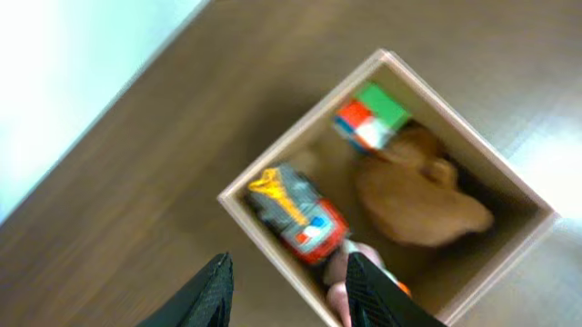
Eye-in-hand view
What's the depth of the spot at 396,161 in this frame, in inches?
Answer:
Estimated at 10.6 inches.
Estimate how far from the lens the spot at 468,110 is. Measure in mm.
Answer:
Looks like 339 millimetres.
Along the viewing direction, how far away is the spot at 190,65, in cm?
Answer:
Depth: 37.2 centimetres.
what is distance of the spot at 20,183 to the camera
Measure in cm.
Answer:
Its depth is about 34.6 centimetres.
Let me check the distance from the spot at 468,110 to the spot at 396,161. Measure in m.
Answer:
approx 0.143 metres
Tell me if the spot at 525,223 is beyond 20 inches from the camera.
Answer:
no
